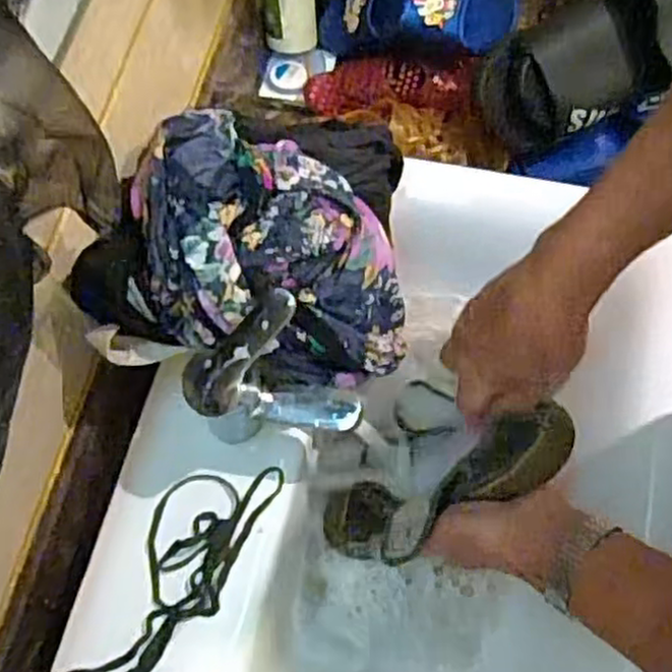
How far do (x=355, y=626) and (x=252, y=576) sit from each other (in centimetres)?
11.4

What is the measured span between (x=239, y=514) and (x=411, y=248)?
0.994 ft

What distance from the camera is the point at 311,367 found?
562 millimetres

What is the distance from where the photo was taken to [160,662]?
559 mm

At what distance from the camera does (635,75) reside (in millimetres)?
690

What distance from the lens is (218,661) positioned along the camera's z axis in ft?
1.860

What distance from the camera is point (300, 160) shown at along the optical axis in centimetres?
54.2

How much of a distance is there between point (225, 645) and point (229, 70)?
2.013ft

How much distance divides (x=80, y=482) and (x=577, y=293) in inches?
18.07

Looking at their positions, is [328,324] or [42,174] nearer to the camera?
[42,174]

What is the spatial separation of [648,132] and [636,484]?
31.3 cm

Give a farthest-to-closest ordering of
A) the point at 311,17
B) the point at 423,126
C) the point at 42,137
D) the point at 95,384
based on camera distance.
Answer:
the point at 311,17, the point at 423,126, the point at 95,384, the point at 42,137

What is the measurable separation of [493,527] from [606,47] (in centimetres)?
46.6

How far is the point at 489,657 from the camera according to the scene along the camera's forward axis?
62.2 cm

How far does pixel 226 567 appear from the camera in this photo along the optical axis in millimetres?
588

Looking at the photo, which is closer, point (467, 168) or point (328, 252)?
point (328, 252)

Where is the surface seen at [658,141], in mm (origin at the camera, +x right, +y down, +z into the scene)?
(191, -115, 415)

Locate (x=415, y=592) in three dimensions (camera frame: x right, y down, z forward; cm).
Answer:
(7.2, 22.8, 65.0)

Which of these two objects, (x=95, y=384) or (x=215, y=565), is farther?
(x=95, y=384)

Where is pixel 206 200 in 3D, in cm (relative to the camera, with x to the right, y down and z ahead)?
(-8.7, -9.3, 52.6)

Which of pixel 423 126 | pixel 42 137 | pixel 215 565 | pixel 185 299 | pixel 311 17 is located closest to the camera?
pixel 42 137

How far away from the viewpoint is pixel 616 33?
674 mm

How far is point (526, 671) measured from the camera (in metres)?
0.611
